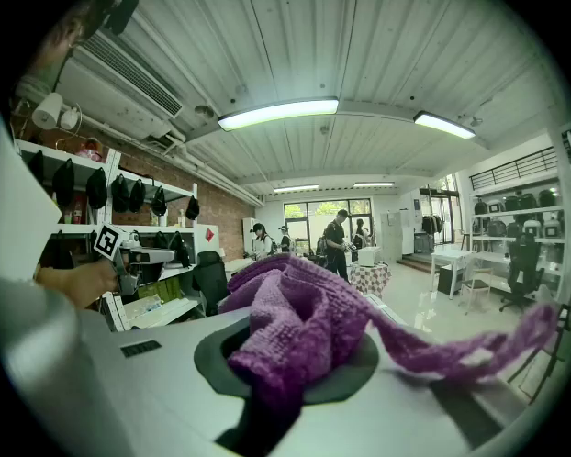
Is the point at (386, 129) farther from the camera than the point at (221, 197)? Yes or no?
No.
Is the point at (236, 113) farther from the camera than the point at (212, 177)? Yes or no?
No.
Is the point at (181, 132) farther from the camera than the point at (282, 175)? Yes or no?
No.
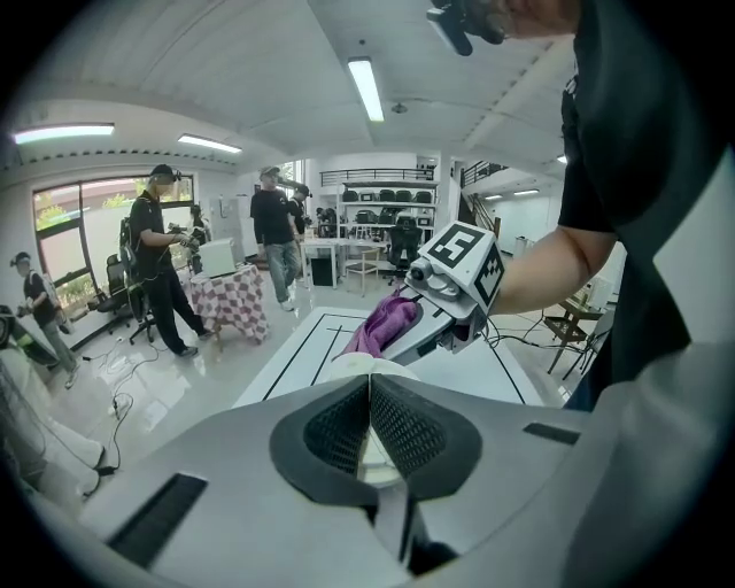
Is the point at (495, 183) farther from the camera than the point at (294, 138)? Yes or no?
Yes.
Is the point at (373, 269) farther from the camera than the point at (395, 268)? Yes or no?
No.
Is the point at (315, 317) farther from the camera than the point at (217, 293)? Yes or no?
No.
